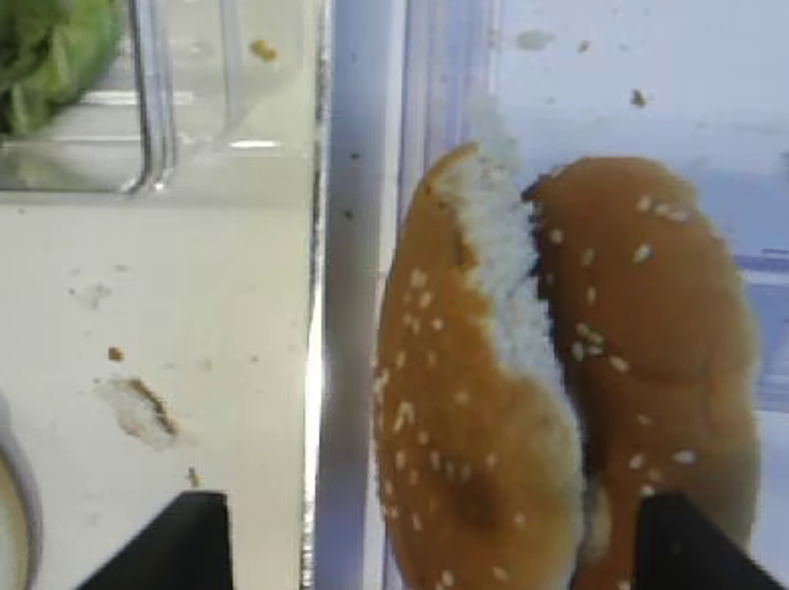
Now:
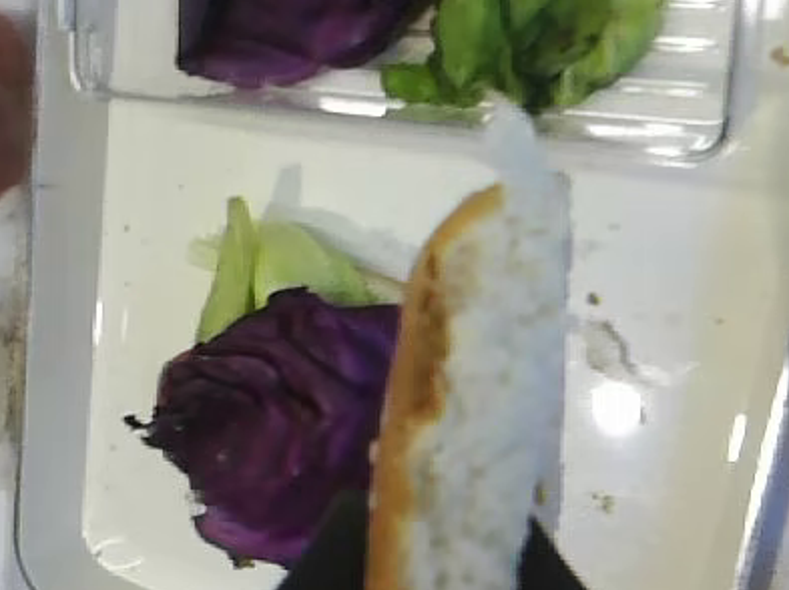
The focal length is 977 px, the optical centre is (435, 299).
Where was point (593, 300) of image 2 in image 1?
[114, 355]
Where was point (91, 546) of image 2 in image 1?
out of view
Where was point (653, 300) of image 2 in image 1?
[181, 343]
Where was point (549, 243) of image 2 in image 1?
moved
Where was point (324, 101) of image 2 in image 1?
out of view
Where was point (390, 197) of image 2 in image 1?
out of view
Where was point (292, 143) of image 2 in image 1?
out of view
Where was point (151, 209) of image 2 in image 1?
out of view
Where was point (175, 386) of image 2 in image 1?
out of view
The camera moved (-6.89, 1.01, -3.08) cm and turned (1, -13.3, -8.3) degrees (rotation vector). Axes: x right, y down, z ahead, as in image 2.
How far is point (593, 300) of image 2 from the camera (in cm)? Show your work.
Match in image 1: (114, 355)
Lens distortion: small
Corrected for the turn = (114, 355) rotated by (-1, 13.3, 8.3) degrees = (345, 340)
Shift in x = 345 − 593 = -248 px
Pixels from centre = 345 − 435 = -90 px
Depth = (focal length × move right − pixels from centre × move ahead) ÷ shift = (977 × (-6.89) − (-90) × (-3.08)) ÷ (-248) = (-6731.53 − 277.2) ÷ (-248) = -7008.73 ÷ (-248) = 28.3 cm
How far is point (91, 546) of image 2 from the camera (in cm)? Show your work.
Match in image 1: out of view, so can't triangulate
Depth ≈ 38.9 cm
